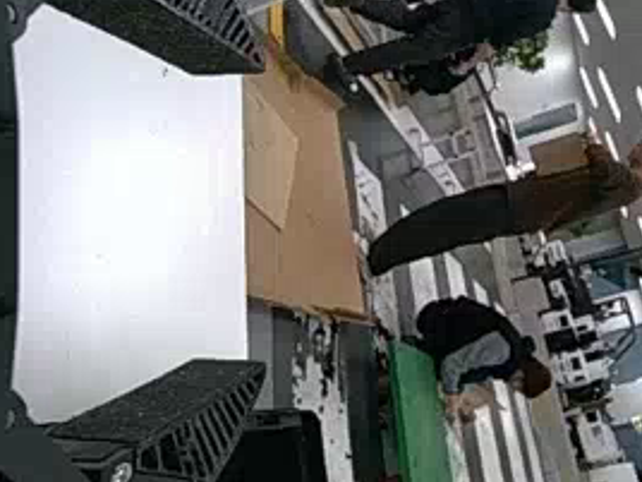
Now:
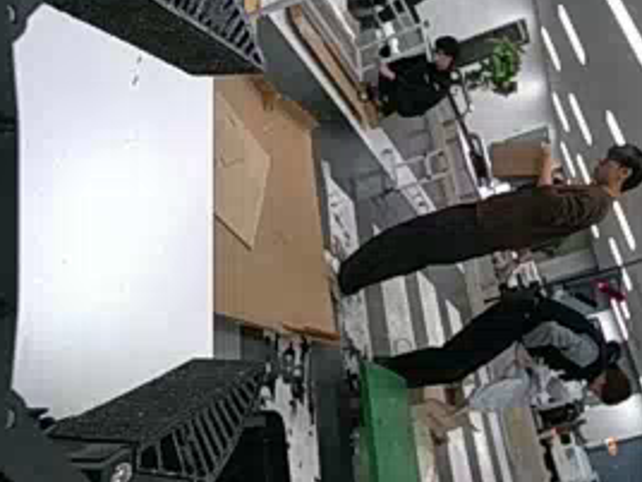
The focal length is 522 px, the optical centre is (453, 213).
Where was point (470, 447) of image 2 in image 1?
[497, 424]
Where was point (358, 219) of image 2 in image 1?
[385, 200]
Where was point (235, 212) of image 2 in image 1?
[266, 195]
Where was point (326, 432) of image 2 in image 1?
[356, 410]
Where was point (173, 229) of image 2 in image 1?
[206, 221]
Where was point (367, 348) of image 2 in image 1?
[395, 328]
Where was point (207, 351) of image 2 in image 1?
[241, 342]
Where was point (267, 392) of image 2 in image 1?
[298, 371]
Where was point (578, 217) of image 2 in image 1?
[608, 195]
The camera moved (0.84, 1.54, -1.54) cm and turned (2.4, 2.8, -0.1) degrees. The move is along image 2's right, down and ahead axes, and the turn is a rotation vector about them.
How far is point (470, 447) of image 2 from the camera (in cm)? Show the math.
Match in image 1: (497, 424)
Lens distortion: small
Corrected for the turn = (497, 424) rotated by (-2.4, -2.8, 0.1) degrees = (472, 449)
Shift in x = 472 - 470 = 2 px, too small to triangulate
Estimated depth ≈ 459.2 cm
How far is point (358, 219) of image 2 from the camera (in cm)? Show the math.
Match in image 1: (385, 200)
Lens distortion: small
Corrected for the turn = (385, 200) rotated by (-2.4, -2.8, 0.1) degrees = (359, 222)
Shift in y = 222 - 219 = 3 px, too small to triangulate
Estimated depth ≈ 360.6 cm
